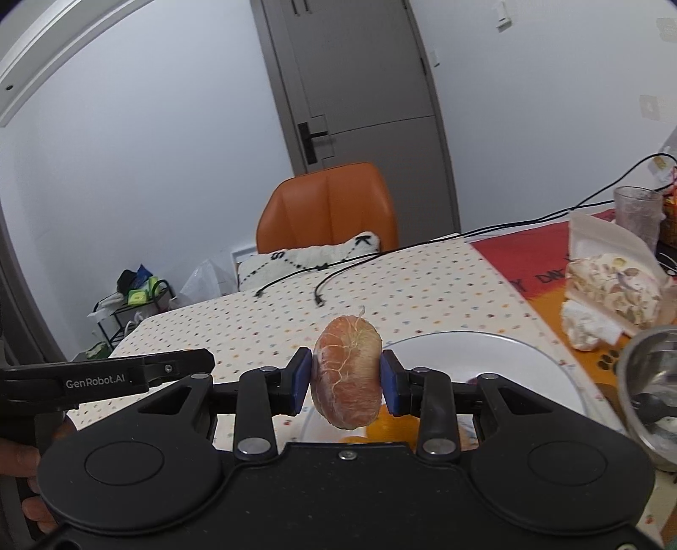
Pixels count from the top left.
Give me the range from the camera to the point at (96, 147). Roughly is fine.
1.4 metres.
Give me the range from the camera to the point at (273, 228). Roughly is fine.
1.0 metres.
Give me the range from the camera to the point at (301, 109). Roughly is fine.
1.5 metres.
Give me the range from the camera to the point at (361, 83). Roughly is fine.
1.5 metres.
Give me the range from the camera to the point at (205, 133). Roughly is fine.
1.5 metres.
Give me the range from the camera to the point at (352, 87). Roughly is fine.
1.5 metres.
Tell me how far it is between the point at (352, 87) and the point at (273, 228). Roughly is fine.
1.0 metres.
